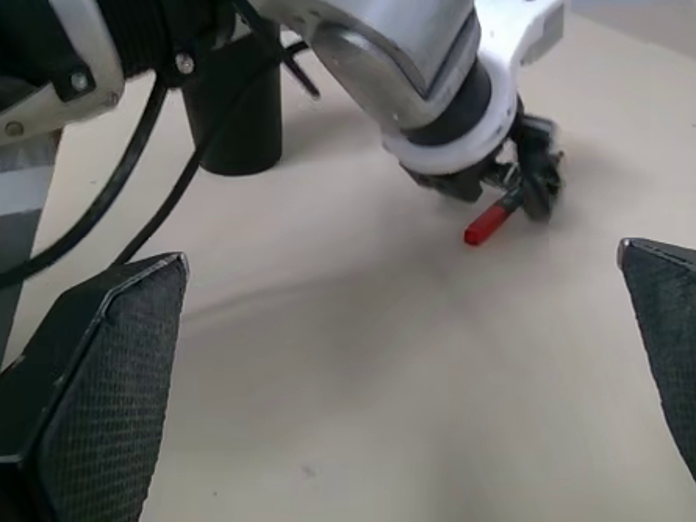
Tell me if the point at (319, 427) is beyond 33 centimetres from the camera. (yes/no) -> No.
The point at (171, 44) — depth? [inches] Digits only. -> 7.5
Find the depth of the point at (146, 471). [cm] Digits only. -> 8.0
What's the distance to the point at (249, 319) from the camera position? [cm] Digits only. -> 27.9
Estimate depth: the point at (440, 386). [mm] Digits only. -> 244
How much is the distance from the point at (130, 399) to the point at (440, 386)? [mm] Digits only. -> 182
